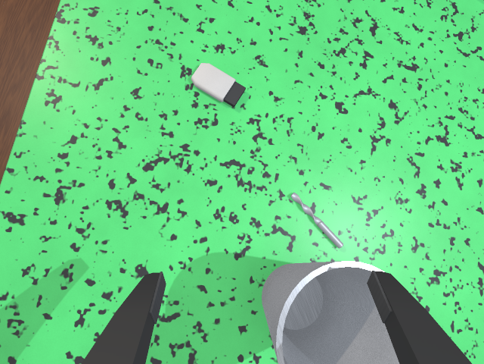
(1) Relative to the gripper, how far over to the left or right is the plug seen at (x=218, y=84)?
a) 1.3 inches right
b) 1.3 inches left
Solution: b
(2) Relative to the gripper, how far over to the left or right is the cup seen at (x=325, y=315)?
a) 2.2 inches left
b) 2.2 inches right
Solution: b
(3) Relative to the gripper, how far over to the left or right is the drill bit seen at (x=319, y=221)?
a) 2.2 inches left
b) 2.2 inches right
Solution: b
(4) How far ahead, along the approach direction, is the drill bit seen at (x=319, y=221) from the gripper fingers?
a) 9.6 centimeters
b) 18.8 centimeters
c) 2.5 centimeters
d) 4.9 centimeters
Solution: a
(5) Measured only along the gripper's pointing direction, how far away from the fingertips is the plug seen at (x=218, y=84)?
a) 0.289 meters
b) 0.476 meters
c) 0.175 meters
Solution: c
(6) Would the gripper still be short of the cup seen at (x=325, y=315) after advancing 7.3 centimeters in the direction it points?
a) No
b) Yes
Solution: a
